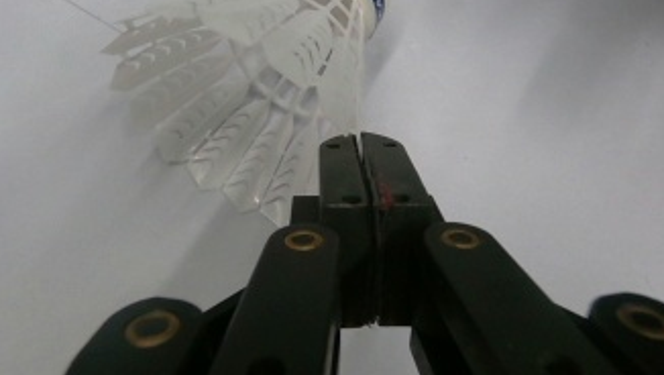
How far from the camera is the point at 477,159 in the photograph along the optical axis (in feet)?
0.466

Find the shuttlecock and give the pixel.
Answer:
[259,47]

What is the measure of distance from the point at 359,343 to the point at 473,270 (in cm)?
6.3

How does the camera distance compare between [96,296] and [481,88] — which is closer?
[96,296]

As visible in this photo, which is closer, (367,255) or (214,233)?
(367,255)

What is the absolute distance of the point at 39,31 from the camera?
0.415 feet

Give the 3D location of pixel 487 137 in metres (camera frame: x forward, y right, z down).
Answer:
(0.145, 0.051, -0.016)

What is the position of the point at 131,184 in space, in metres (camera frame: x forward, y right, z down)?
(0.121, -0.055, -0.001)

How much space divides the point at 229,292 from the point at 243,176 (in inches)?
1.26

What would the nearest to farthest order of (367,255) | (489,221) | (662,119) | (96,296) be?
(367,255)
(96,296)
(489,221)
(662,119)

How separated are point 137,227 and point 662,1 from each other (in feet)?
0.686

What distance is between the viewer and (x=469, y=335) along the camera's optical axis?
6.0cm

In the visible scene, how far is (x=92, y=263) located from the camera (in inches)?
4.52

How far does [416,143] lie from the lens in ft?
0.458

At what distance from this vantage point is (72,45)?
0.417ft

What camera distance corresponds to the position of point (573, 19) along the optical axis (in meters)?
0.163

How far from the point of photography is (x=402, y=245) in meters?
0.086

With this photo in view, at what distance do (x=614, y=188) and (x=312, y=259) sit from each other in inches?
5.00
